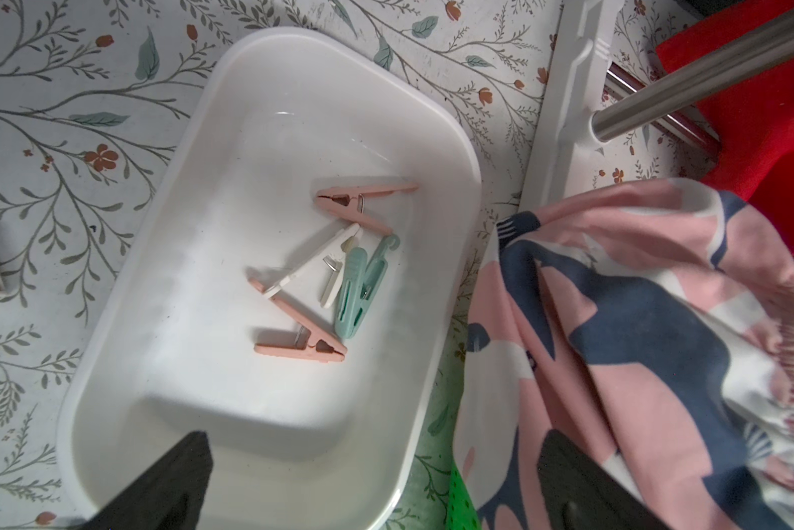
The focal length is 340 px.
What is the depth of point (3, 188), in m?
0.184
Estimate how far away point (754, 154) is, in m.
0.282
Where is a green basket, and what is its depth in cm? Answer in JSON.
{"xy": [461, 526], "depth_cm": 23.0}
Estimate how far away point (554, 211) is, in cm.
17.3
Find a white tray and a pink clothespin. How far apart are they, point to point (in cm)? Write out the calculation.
White tray: at (304, 120), depth ≈ 23.5 cm
Pink clothespin: at (341, 199), depth ≈ 24.0 cm
Gap across the image ≈ 5.7 cm
Depth gap = 24.0 - 23.5 = 0.5 cm
Distance = √(gap across the image² + depth gap²) = √(5.7² + 0.5²) = 5.7 cm
